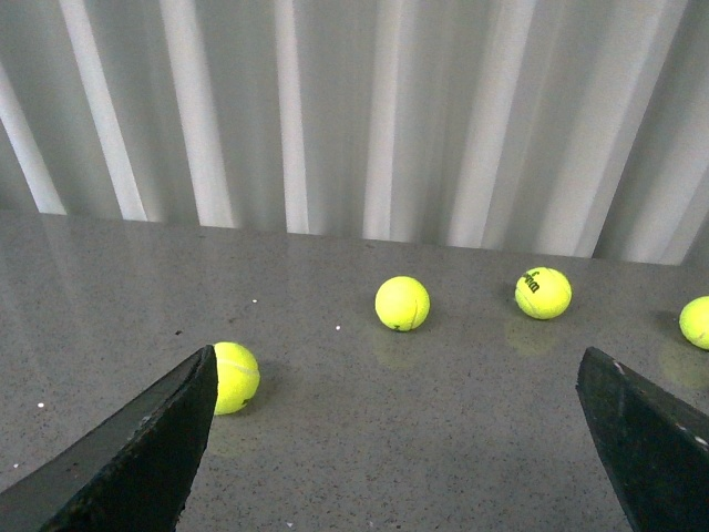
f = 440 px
[request] Could you estimate how far the point at (425, 412) is from the camera?
[reply] about 445 mm
[request] What is the depth value of the point at (222, 297)?
[reply] about 596 mm
[request] How far back from the lens is the point at (291, 206)?
[reply] about 748 mm
[request] What depth does the camera see the point at (429, 143) at?
[reply] about 681 mm
[request] How far back from the lens is the point at (534, 31)?
[reply] about 578 mm
[request] From the camera, how far is the point at (314, 454)?
[reply] about 396 mm
[request] What's the camera depth reading for the point at (238, 275)?
[reply] about 646 mm
[request] need distance the point at (425, 412) to the point at (534, 31)
[reply] about 505 mm
